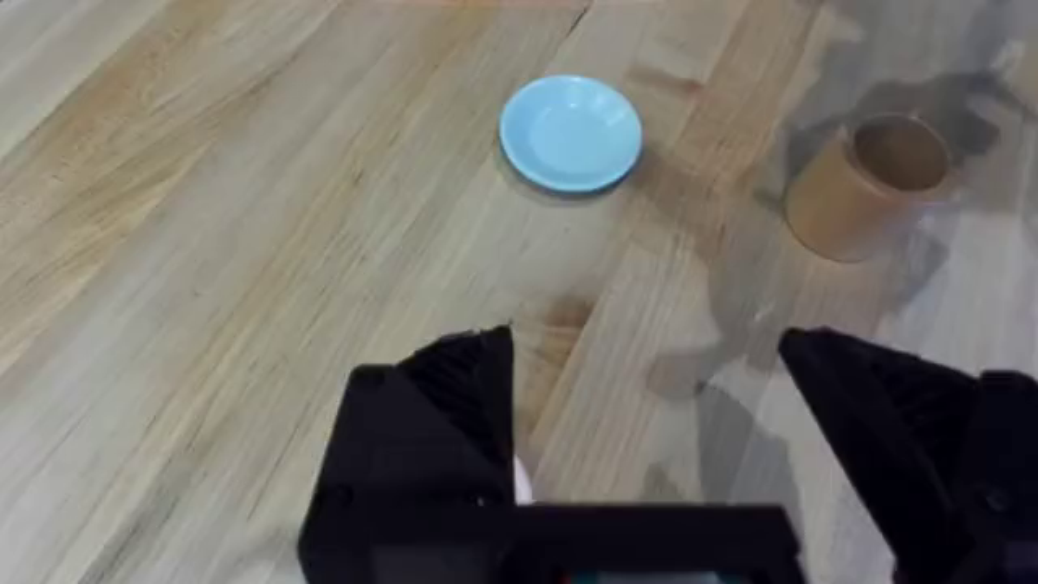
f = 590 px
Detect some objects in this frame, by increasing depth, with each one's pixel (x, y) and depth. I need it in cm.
1. brown cup: [873, 180]; 26.8 cm
2. light blue plate: [561, 133]; 33.7 cm

